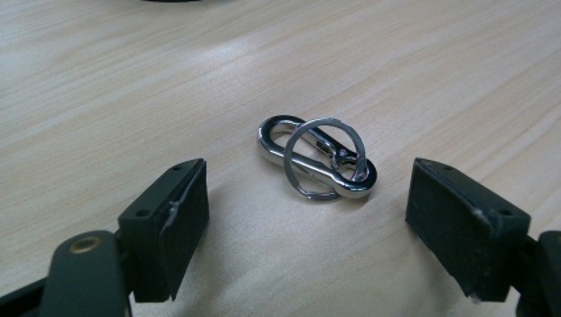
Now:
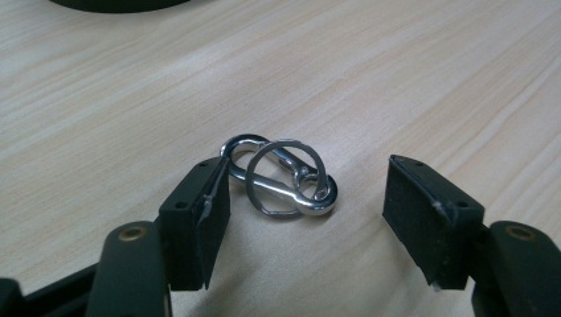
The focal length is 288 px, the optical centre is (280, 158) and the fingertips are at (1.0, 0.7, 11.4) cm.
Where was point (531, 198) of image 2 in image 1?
out of view
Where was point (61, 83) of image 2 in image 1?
[110, 61]
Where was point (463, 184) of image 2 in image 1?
[509, 180]
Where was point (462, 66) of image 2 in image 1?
[508, 64]
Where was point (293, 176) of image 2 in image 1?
[331, 158]
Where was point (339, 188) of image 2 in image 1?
[377, 173]
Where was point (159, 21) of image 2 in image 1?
[203, 10]
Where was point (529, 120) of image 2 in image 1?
out of view
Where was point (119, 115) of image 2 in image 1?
[162, 92]
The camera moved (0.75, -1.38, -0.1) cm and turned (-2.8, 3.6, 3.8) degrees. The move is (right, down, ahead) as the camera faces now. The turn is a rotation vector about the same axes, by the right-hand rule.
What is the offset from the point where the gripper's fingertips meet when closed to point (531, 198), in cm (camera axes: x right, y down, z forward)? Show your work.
Same point in image 1: out of view, so can't triangulate
Depth ~ 12.0 cm
Right of the camera = (x - centre x) * depth / focal length = (531 - 280) * 12.0 / 288 = 10.5 cm
Down from the camera = (y - centre y) * depth / focal length = (198 - 158) * 12.0 / 288 = 1.7 cm
Offset = (right, down, depth) - fingertips = (10.5, 1.7, 12.0) - (1.0, 0.7, 11.4) = (9.5, 1.0, 0.6) cm
Between the fingers? no
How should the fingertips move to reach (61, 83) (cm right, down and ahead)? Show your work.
Same point in image 1: (110, 61)
Lens distortion: small
Without the rotation = (110, 61) rotated by (2.8, -3.6, -3.8) degrees = (74, 54)
Parallax in y = 54 - 83 = -29 px
Pixels from centre = 54 - 158 = -104 px
Depth = (focal length * move down - pixels from centre * move ahead) / parallax = (288 * (-1.38) - (-104) * (-0.1)) / (-29) = (-397.44 - 10.4) / (-29) = -407.84 / (-29) = 14.1 cm
Right of the camera ~ -10.9 cm
Down from the camera ~ -3.7 cm
Offset = (right, down, depth) - fingertips = (-10.9, -3.7, 14.1) - (1.0, 0.7, 11.4) = (-11.9, -4.4, 2.7) cm
Between the fingers? no
